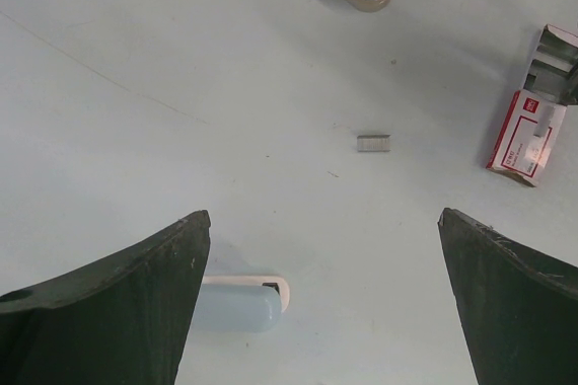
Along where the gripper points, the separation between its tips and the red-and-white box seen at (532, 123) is 5 inches.
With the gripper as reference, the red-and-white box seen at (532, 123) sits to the right.
